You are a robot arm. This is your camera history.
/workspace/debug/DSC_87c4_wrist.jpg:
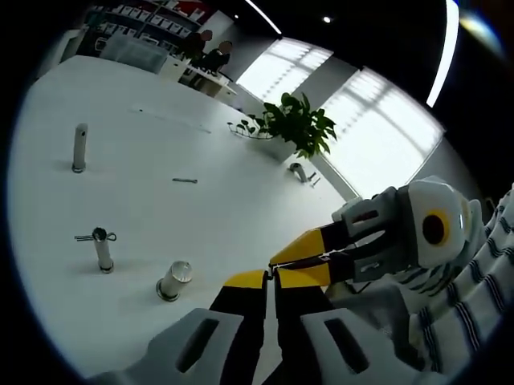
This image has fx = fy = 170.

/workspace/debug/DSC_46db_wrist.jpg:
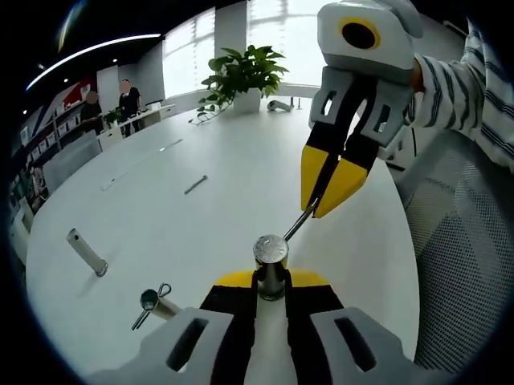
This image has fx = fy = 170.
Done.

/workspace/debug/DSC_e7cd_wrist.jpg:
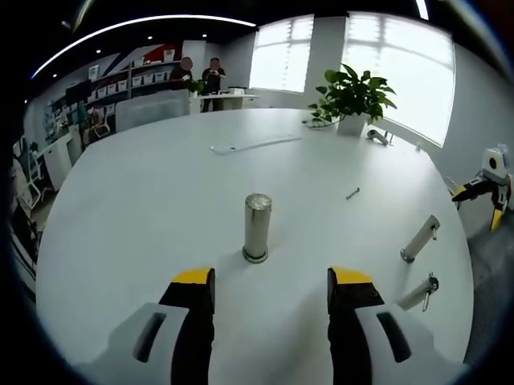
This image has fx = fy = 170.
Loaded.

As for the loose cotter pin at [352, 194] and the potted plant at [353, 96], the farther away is the potted plant.
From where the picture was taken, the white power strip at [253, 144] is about 408 mm away.
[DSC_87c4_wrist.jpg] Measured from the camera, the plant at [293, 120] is 753 mm away.
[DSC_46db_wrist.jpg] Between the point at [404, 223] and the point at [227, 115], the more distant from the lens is the point at [227, 115].
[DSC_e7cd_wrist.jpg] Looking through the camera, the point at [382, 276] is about 141 mm away.
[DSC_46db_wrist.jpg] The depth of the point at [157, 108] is 2414 mm.
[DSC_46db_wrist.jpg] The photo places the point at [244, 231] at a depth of 184 mm.
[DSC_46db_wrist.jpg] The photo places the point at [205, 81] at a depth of 625 mm.
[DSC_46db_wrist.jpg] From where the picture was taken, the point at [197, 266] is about 146 mm away.
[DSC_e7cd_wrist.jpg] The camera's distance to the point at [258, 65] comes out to 3063 mm.
